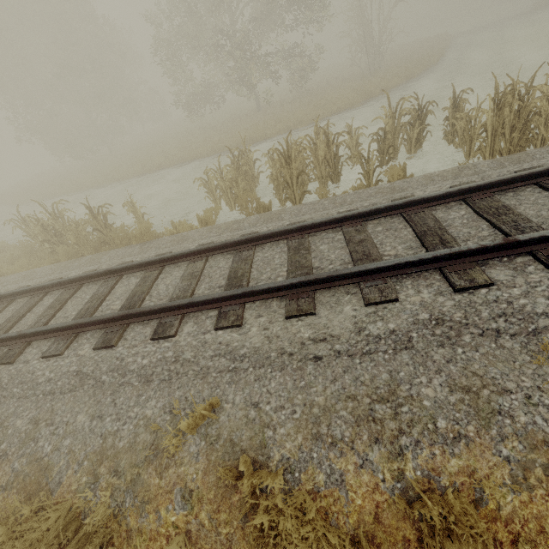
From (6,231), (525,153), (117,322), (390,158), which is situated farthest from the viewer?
(6,231)

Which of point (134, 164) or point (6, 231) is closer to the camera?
point (6, 231)

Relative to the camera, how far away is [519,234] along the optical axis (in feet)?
11.4

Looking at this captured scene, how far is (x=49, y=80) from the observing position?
23734mm

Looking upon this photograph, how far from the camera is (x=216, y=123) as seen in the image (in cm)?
2619

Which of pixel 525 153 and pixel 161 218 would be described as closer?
pixel 525 153

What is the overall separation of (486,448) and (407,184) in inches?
198

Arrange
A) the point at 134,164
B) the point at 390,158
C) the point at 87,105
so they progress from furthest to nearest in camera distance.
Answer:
the point at 87,105 > the point at 134,164 > the point at 390,158

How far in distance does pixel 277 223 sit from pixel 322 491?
4.51 metres

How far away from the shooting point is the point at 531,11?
98.0 ft

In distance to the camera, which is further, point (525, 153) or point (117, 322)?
point (525, 153)

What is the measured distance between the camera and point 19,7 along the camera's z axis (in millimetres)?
20328

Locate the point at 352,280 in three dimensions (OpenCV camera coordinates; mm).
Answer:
(1037, 85, 3627)

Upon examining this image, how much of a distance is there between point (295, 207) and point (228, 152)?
12.1 meters

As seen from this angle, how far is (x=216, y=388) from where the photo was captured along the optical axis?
320 centimetres

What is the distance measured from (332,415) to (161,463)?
1792 millimetres

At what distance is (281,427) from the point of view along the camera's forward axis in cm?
266

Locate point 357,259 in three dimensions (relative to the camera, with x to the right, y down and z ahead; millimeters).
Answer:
(1202, -218, 3984)

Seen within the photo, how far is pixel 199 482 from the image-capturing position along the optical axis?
2600 mm

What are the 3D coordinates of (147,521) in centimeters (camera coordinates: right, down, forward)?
(-122, 236, 263)

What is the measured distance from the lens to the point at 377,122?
42.6 feet

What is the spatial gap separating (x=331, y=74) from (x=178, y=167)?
84.7 ft
